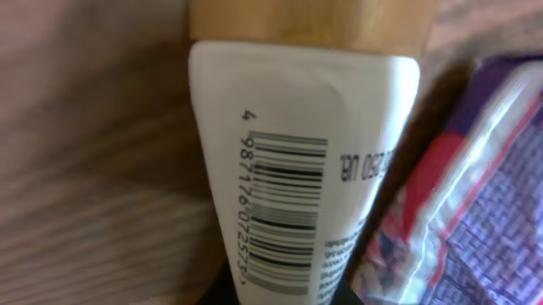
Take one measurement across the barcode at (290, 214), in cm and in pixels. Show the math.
Physical span ≈ 1.5 cm
Edges: (248, 210), (317, 218)
Span in pixels = √((317 - 248)² + (218 - 210)²) = 69 px
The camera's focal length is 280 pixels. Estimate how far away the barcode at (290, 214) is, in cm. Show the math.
Depth = focal length · physical span / span in pixels = 280 · 1.5 / 69 = 6.1 cm
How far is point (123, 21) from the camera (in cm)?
8.2
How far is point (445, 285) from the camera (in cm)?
12.1
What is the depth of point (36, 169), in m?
0.096
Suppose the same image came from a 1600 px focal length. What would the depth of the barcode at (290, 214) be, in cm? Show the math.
Depth = focal length · physical span / span in pixels = 1600 · 1.5 / 69 = 34.8 cm
